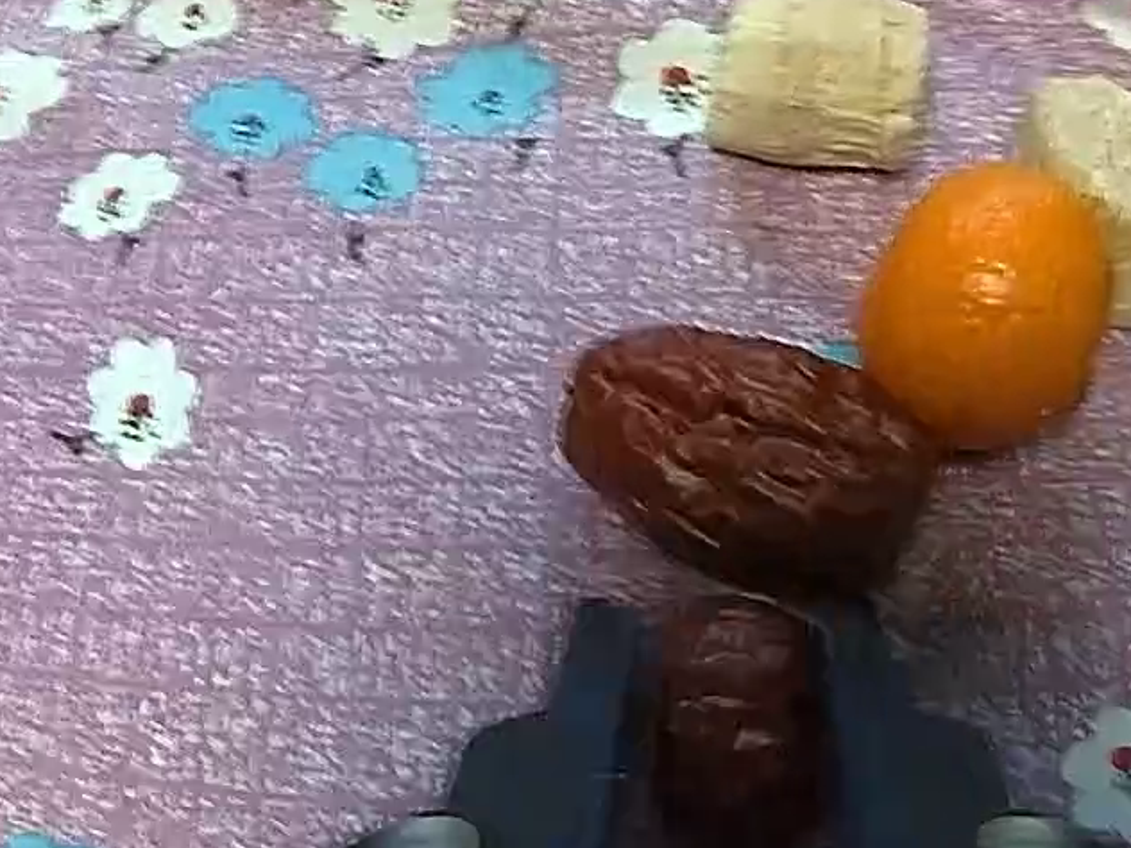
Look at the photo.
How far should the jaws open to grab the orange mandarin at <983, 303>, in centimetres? The orange mandarin at <983, 303>: about 3.0cm.
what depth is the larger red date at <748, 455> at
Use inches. About 4.8in.
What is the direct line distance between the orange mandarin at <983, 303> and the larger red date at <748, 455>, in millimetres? approx 32mm
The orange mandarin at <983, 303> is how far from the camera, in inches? The camera is 5.0in from the orange mandarin at <983, 303>.
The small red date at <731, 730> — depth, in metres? Looks like 0.107m.
